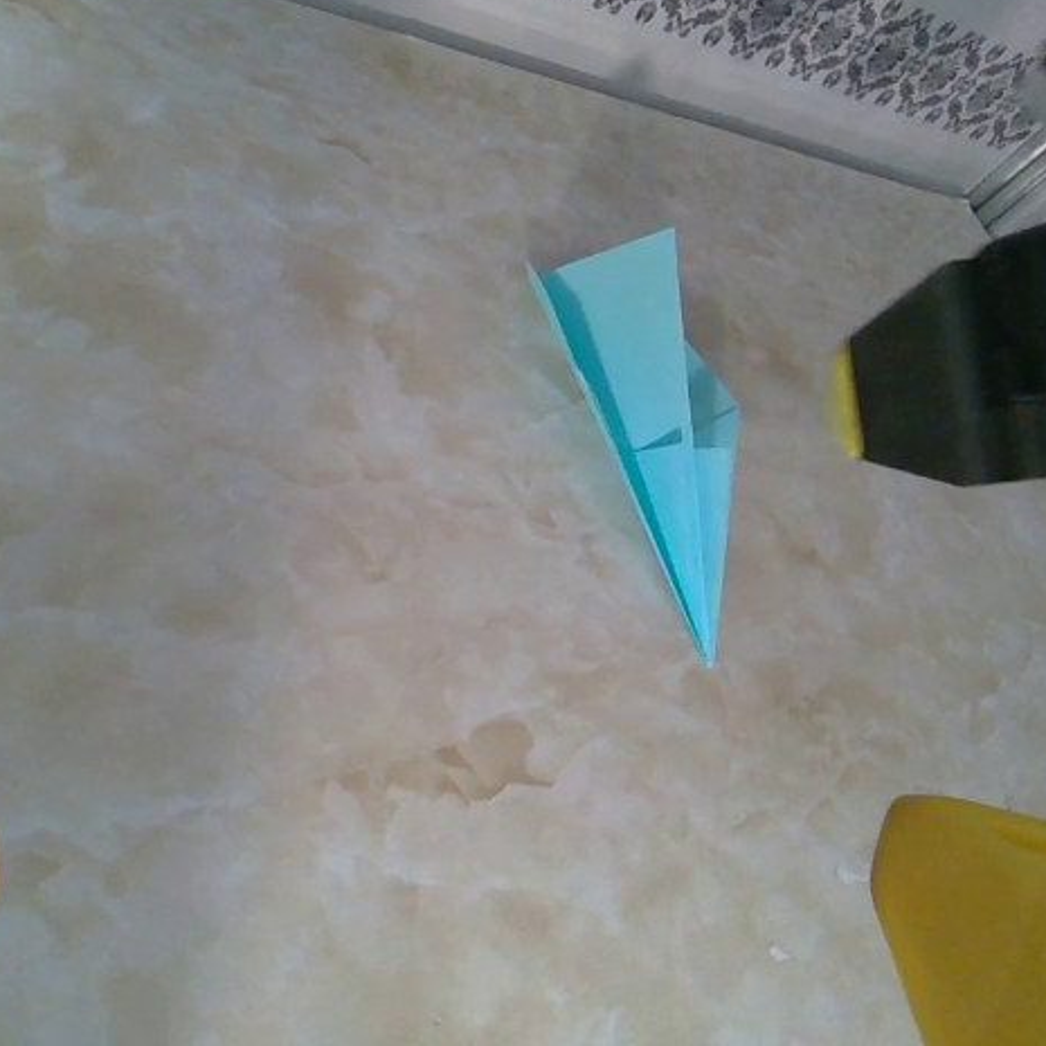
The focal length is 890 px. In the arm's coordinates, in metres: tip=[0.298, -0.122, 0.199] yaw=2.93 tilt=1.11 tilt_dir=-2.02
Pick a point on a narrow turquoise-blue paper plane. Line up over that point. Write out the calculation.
Narrow turquoise-blue paper plane: pixel (669, 415)
Going straight down, the gripper lands at: (133, 999)
Gap right in the image: about 0.181 m
Gap up in the image: about 0.235 m
Image right, in the arm's axes = (cos(yaw), sin(yaw)) = (cos(2.93), sin(2.93)) = (-0.978, 0.210)
Image up, in the arm's axes = (-sin(yaw), cos(yaw)) = (-0.210, -0.978)
Move = gap right * image right + gap up * image up = 0.181 * (-0.978, 0.210) + 0.235 * (-0.210, -0.978) = (-0.226, -0.192) m
Target = tip + move = (0.298, -0.122) + (-0.226, -0.192) = (0.072, -0.314) m
Length of the move = sqrt((-0.226)^2 + (-0.192)^2) = 0.297 m
Lined up before moving (within 0.02 m)? 0.297 >= 0.02, so no
